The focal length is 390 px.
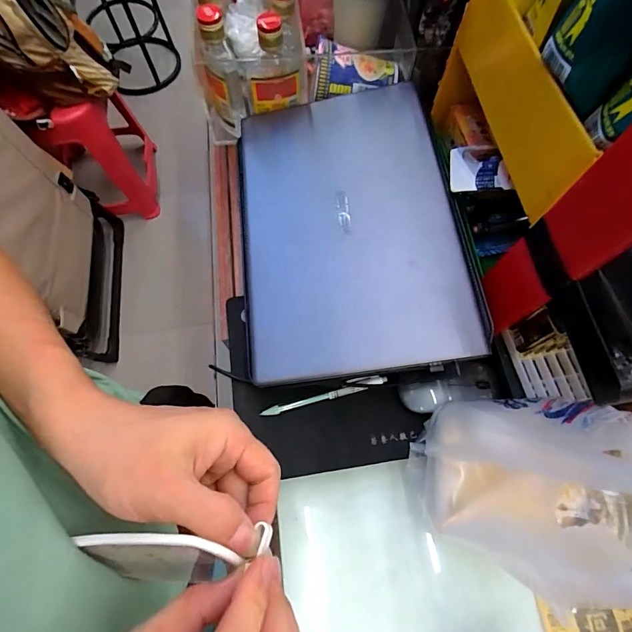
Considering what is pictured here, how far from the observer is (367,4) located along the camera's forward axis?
1.583ft

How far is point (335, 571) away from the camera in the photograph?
39.3cm

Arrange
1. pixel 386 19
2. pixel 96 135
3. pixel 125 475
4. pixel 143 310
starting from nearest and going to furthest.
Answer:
pixel 125 475, pixel 386 19, pixel 96 135, pixel 143 310

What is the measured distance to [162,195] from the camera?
1.615 m

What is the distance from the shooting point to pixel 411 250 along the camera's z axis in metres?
0.399

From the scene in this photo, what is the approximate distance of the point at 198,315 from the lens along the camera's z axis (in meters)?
1.528

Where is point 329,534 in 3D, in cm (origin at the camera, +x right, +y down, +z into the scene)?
(1.4, 22.7, 40.5)

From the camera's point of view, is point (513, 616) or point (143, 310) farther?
point (143, 310)

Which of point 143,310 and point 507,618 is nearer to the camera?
point 507,618

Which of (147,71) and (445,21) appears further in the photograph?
(147,71)

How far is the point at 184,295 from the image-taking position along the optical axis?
154.7 centimetres

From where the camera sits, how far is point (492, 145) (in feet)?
1.542

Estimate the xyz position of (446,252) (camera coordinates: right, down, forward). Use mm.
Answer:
(135, -66, 403)

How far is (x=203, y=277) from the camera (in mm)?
1563

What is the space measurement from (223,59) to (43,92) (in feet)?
3.034

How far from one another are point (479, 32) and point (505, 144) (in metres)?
0.181

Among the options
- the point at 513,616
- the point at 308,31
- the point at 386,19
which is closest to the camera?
the point at 513,616

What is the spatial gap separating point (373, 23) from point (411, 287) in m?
0.378

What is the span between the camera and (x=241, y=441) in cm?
23.3

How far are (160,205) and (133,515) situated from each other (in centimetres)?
158.1

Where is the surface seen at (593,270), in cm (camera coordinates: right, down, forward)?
(19.8, -3.3, 27.7)

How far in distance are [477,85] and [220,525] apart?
56.9cm

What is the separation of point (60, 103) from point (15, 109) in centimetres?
11.0
